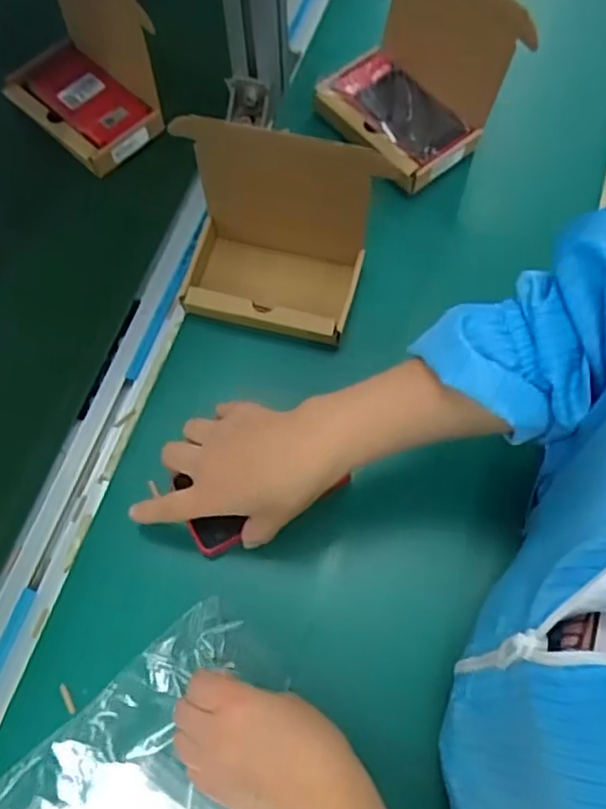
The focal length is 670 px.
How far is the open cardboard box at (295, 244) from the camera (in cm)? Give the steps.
Opposite edges: (168, 125), (396, 176)
Physical size ≈ 17.5 cm
Size in pixels = √((396 − 168)² + (176 − 125)²) = 234 px
Distance from the camera = focal length × physical size ÷ size in pixels = 670 × 17.5 ÷ 234 = 50.1 cm
